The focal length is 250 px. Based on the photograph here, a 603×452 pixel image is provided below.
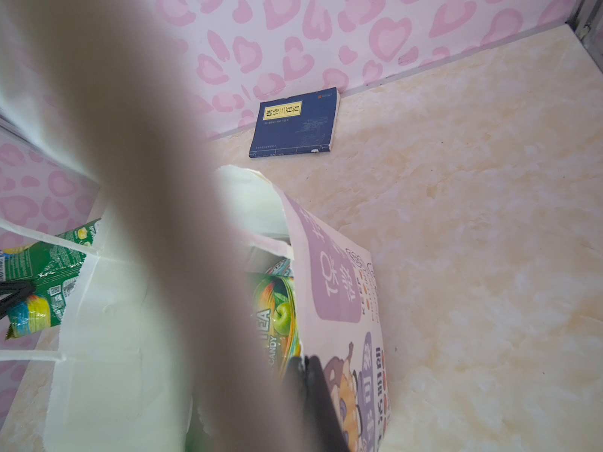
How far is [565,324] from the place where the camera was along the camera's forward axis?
267 millimetres

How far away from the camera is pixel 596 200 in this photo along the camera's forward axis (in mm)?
300

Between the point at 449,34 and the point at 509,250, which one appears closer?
the point at 509,250

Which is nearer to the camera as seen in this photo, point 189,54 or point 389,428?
point 389,428

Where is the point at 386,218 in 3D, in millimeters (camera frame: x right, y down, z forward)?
(129, -11, 387)

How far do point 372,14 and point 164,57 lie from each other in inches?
15.71

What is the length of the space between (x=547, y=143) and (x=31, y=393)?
3.330 ft

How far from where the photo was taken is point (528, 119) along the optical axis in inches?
14.42

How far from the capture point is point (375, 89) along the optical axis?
49.9 centimetres

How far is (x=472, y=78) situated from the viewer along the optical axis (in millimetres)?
427

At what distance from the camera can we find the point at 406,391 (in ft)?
0.965

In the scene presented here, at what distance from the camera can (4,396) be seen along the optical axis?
0.582m

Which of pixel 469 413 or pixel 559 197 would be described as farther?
pixel 559 197

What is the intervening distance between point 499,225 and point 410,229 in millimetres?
106

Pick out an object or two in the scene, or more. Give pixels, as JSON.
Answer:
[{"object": "green-yellow pouch", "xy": [275, 309]}]

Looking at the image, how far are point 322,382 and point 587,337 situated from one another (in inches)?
13.49

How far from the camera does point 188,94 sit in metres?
0.571

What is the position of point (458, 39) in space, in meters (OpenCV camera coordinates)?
(0.285, -0.318, 0.460)
